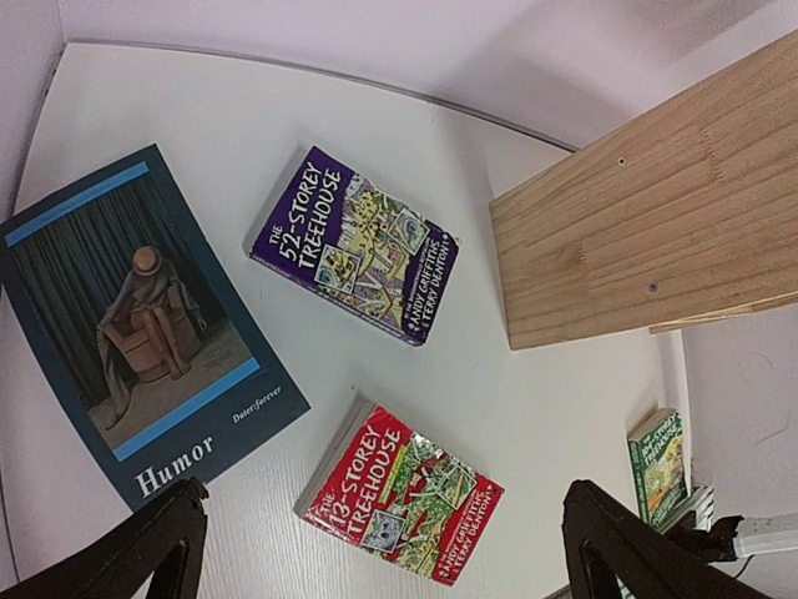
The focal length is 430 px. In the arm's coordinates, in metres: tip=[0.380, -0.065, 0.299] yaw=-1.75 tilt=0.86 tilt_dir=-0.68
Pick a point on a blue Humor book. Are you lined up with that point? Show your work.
Blue Humor book: pixel (170, 383)
Spot straight below the gripper: (231, 437)
Offset right in the image: about -0.052 m
Offset up in the image: about 0.039 m
Image right, in the arm's axes = (cos(yaw), sin(yaw)) = (cos(-1.75), sin(-1.75)) = (-0.178, -0.984)
Image up, in the arm's axes = (-sin(yaw), cos(yaw)) = (0.984, -0.178)
Move = offset right * image right + offset up * image up = -0.052 * (-0.178, -0.984) + 0.039 * (0.984, -0.178) = (0.048, 0.044) m
Target = tip + move = (0.380, -0.065) + (0.048, 0.044) = (0.428, -0.021) m
Length of the move = sqrt(0.048^2 + 0.044^2) = 0.065 m
Lined up (within 0.02 m)? 0.065 >= 0.02, so no
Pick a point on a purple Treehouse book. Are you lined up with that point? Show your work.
Purple Treehouse book: pixel (337, 236)
Spot straight below the gripper: (231, 437)
Offset right in the image: about 0.091 m
Offset up in the image: about 0.193 m
Image right, in the arm's axes = (cos(yaw), sin(yaw)) = (cos(-1.75), sin(-1.75)) = (-0.178, -0.984)
Image up, in the arm's axes = (-sin(yaw), cos(yaw)) = (0.984, -0.178)
Move = offset right * image right + offset up * image up = 0.091 * (-0.178, -0.984) + 0.193 * (0.984, -0.178) = (0.174, -0.124) m
Target = tip + move = (0.380, -0.065) + (0.174, -0.124) = (0.554, -0.189) m
Length of the move = sqrt(0.174^2 + (-0.124)^2) = 0.214 m
Lined up (within 0.02 m)? 0.214 >= 0.02, so no
